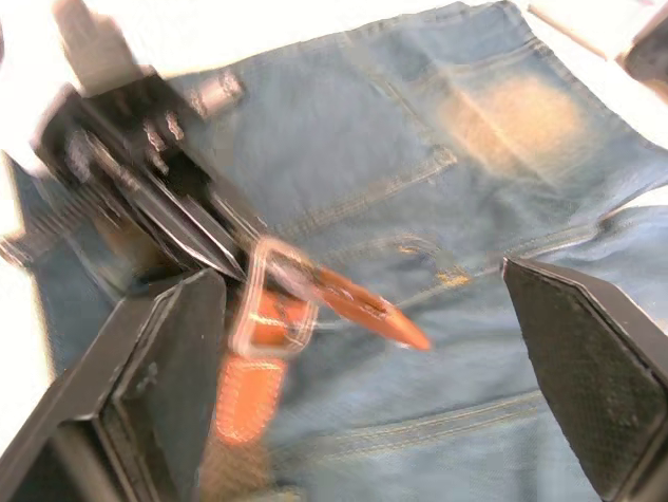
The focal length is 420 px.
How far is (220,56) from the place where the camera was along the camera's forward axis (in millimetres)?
332

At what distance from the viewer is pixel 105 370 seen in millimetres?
61

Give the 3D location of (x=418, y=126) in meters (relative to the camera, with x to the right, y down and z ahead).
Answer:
(0.067, -0.098, 0.327)

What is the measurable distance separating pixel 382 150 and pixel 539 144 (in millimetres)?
153

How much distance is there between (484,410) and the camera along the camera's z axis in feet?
0.716

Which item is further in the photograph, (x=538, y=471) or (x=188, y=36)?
(x=188, y=36)

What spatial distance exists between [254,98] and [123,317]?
257 mm

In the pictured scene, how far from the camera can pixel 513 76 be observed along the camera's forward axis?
407 millimetres

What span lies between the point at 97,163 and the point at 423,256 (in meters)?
0.177

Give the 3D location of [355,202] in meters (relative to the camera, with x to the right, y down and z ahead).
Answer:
(0.014, -0.031, 0.269)

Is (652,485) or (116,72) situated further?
(116,72)

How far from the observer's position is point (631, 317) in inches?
2.68

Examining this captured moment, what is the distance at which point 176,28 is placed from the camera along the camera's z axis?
34.1 cm

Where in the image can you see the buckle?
(277, 297)

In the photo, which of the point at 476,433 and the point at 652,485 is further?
the point at 476,433

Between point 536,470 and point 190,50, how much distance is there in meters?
0.368

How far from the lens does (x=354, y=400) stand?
0.203 meters

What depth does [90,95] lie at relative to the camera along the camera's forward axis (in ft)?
0.491
